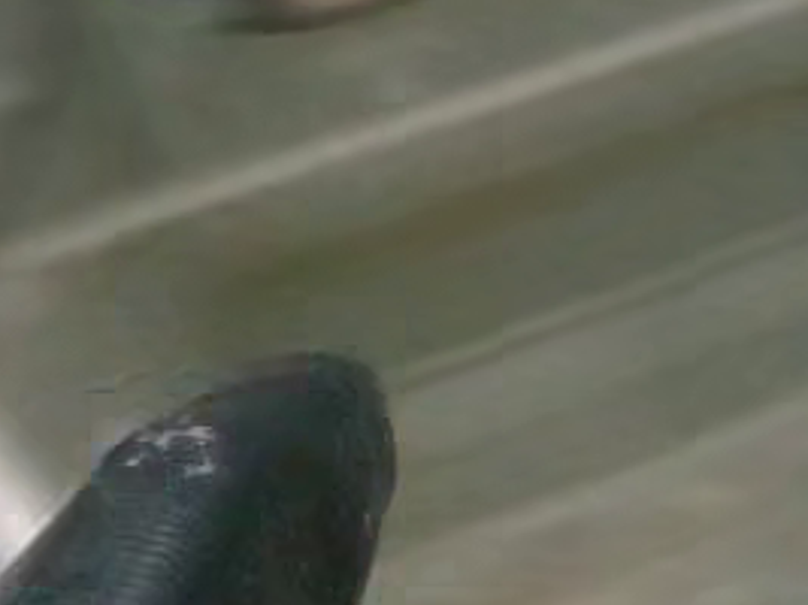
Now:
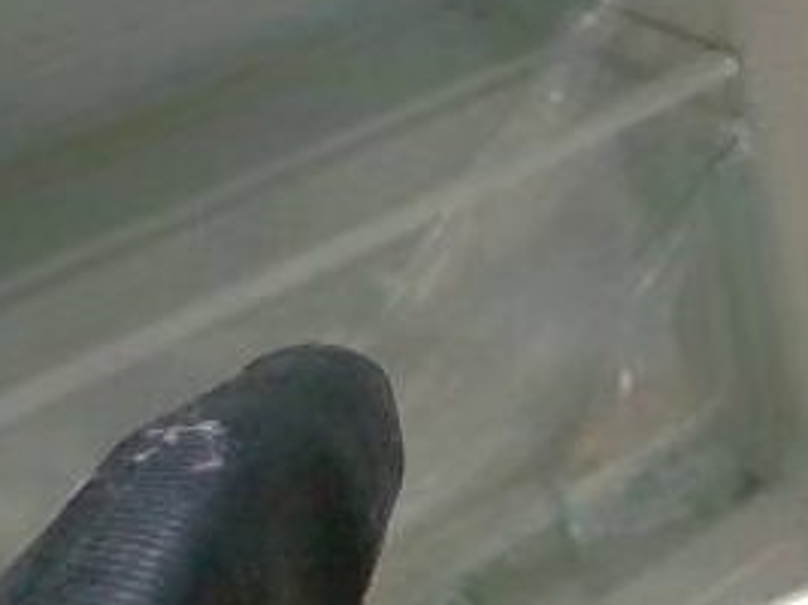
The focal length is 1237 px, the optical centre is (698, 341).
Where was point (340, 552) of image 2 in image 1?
on the gripper
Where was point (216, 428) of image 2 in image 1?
on the gripper
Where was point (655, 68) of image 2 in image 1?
out of view
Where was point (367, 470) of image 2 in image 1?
on the gripper
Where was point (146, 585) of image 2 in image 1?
on the gripper
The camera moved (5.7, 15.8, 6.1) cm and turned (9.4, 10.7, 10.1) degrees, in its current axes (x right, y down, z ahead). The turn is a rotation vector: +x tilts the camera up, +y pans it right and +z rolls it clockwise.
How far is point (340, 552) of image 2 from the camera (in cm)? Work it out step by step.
Same point in image 1: it moves with the camera, so can't triangulate
Depth ≈ 8.7 cm
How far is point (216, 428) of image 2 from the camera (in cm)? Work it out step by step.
Same point in image 1: it moves with the camera, so can't triangulate
Depth ≈ 7.5 cm
